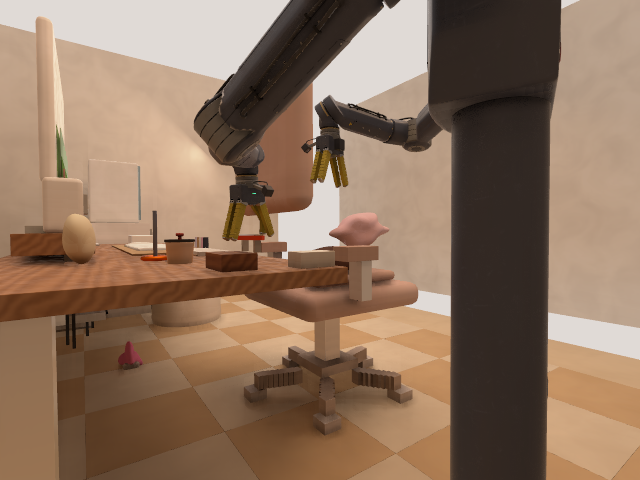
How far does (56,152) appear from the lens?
156.1 cm

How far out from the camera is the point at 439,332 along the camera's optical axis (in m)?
2.929

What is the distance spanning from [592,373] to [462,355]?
7.030 ft

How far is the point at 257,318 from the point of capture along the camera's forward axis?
3389 mm

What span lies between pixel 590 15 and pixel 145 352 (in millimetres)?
4887

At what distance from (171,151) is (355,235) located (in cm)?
392.3

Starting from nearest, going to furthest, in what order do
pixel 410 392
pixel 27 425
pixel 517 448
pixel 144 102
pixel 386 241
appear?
pixel 517 448 → pixel 27 425 → pixel 410 392 → pixel 144 102 → pixel 386 241

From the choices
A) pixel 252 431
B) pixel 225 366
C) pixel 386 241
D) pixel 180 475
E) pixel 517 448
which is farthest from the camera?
pixel 386 241

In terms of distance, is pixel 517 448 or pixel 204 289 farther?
pixel 204 289

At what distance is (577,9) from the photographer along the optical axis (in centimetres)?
336.4

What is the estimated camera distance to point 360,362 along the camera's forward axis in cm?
215.2

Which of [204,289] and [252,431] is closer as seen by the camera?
[204,289]

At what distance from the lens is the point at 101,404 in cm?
170.7

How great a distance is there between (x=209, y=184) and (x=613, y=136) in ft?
15.292

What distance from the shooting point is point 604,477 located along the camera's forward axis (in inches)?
46.71

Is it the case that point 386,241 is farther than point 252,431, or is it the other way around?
point 386,241

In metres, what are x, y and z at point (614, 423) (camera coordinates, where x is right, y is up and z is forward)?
(1.298, -0.809, 1.517)

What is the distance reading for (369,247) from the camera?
1.440m

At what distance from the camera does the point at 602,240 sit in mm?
3235

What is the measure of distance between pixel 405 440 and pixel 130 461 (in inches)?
41.73

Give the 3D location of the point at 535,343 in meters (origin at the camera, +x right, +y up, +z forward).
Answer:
(0.332, -0.159, 0.530)

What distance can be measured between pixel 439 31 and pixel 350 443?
1428mm

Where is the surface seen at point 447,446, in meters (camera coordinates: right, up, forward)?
(0.504, -0.816, 1.361)
